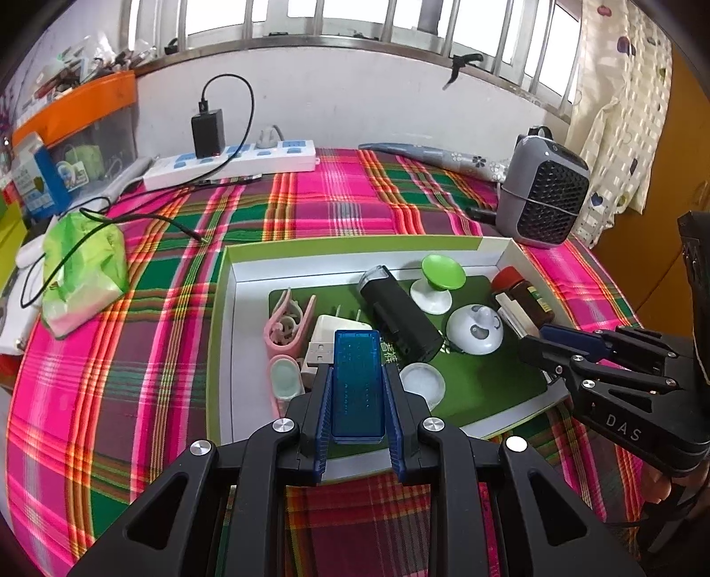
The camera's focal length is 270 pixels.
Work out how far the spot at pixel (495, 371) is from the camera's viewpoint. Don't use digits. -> Seventeen centimetres
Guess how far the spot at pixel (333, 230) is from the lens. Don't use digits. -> Twenty-five centimetres
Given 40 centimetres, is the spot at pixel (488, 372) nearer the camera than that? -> Yep
